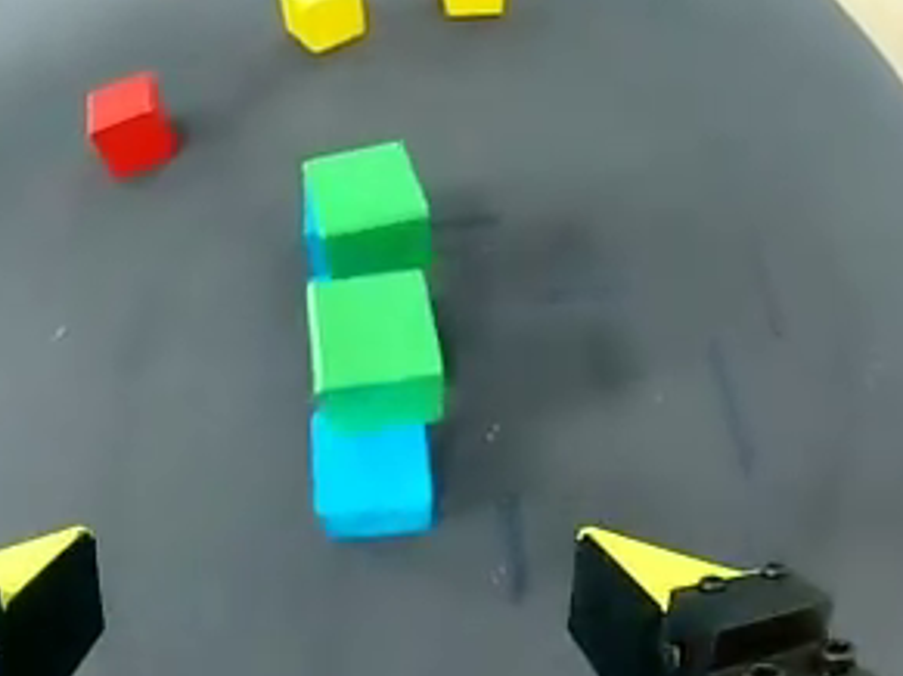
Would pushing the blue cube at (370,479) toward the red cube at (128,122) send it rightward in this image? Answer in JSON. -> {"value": "no"}
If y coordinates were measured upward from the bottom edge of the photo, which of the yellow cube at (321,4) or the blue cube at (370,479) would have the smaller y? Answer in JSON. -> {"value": "the blue cube"}
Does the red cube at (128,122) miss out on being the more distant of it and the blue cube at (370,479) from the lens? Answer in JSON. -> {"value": "no"}
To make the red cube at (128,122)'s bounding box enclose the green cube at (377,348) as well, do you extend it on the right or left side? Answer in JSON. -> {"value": "right"}
